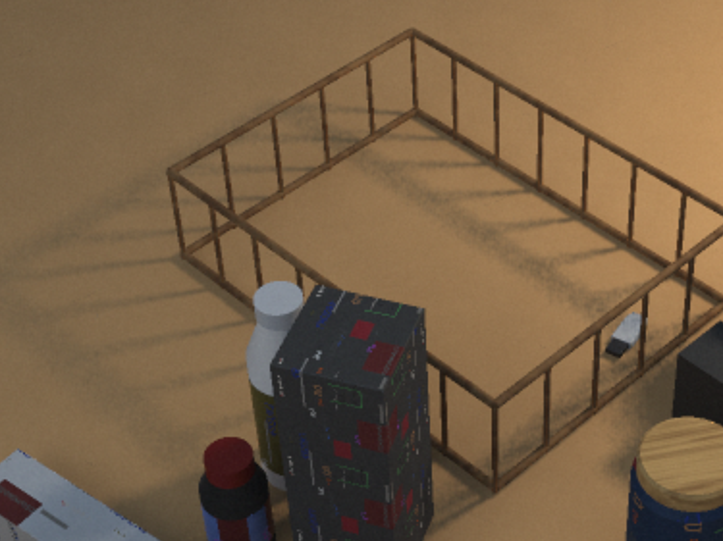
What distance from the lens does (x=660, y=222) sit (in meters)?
1.306

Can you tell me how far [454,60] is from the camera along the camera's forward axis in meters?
1.337

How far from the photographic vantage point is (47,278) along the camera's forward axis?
4.263 ft

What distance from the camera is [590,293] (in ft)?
4.114

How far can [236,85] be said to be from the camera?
146.2 centimetres

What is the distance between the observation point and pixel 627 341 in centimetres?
120.6

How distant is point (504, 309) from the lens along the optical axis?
124.7cm
